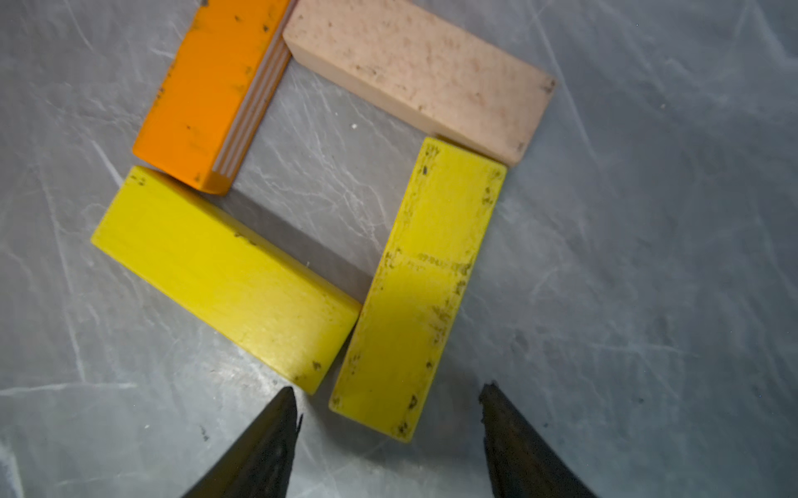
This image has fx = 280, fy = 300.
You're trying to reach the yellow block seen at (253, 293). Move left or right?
Left
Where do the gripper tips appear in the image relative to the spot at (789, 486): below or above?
Above
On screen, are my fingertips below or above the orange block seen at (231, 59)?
Below
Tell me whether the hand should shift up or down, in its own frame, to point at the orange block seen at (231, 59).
Up
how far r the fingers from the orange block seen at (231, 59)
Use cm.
12.1 cm
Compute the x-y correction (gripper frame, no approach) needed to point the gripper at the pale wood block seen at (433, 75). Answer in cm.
Right 1.3 cm, up 9.3 cm
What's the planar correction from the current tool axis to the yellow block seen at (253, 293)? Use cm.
Left 4.6 cm, up 3.3 cm
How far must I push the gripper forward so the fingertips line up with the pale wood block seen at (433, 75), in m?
0.043 m
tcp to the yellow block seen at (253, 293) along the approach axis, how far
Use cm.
1.2 cm
